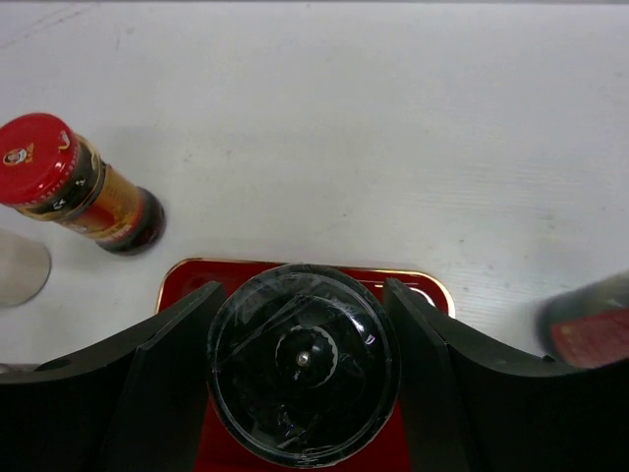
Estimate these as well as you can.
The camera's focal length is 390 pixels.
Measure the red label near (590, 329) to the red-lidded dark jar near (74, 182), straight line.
13.3 in
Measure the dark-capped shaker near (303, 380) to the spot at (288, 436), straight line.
0.7 in
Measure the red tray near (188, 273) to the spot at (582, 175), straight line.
14.0 in
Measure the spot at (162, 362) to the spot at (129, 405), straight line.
0.6 in
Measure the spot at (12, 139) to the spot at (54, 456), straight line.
10.5 in
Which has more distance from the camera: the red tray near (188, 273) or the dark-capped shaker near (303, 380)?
The red tray
